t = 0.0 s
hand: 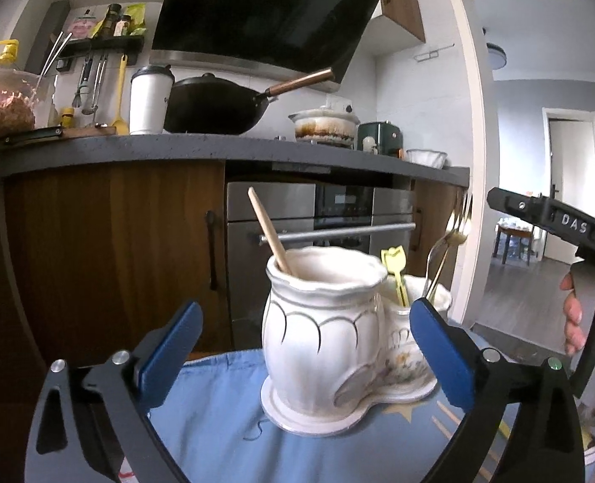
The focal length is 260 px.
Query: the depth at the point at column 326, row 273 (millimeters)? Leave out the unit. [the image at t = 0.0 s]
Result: 213
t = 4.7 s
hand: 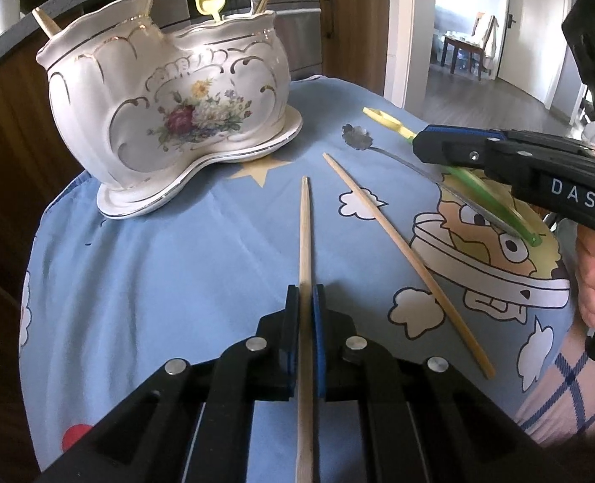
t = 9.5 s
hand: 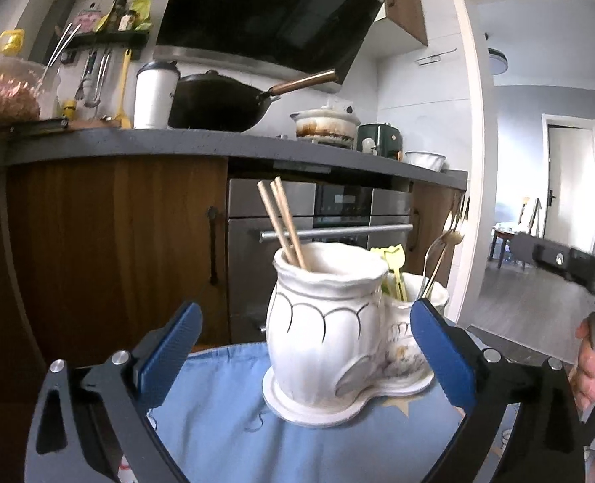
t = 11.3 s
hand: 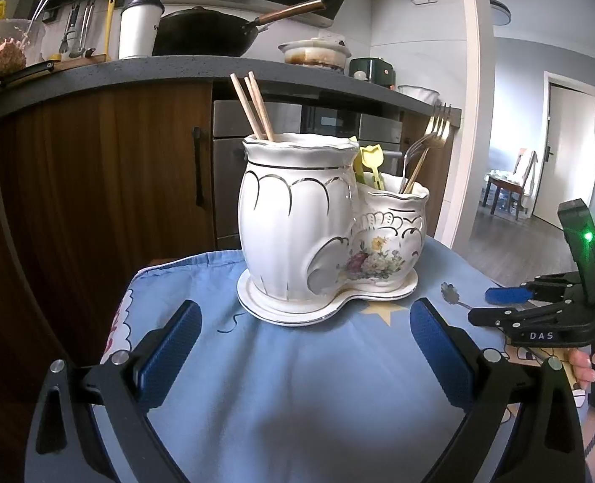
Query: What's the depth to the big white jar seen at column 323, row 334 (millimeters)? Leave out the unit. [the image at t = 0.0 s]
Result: 150
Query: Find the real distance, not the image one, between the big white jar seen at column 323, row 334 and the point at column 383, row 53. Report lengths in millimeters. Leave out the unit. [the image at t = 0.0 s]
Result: 1665
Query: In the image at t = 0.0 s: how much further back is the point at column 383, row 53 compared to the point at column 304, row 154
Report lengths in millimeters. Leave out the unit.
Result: 695
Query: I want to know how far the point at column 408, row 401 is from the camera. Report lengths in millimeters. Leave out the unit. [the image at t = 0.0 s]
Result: 196
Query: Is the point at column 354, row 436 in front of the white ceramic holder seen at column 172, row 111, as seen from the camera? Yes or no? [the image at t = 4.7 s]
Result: yes
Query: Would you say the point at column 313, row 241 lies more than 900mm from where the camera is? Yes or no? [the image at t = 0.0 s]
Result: no
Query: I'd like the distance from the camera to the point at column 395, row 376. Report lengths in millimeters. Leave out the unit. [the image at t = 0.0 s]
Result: 187
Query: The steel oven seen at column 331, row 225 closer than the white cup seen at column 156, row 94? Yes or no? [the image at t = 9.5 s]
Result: no
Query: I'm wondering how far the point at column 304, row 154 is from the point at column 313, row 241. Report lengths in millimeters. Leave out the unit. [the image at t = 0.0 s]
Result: 199
